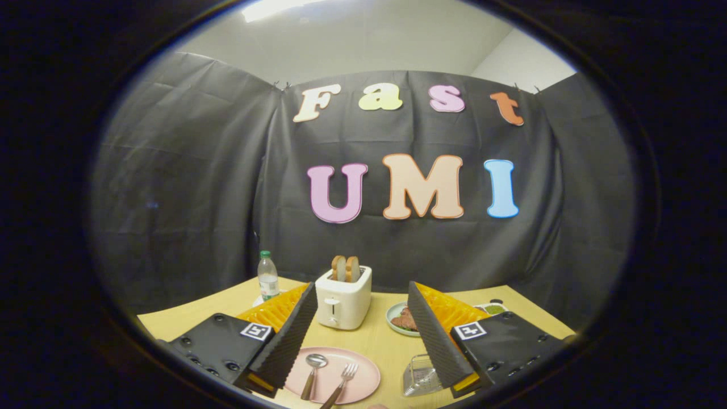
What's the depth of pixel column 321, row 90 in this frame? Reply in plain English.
It's 35.6 inches away.
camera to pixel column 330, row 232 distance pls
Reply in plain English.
That's 33.3 inches.
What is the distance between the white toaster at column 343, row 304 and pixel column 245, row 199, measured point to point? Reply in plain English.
34.2 inches or so.
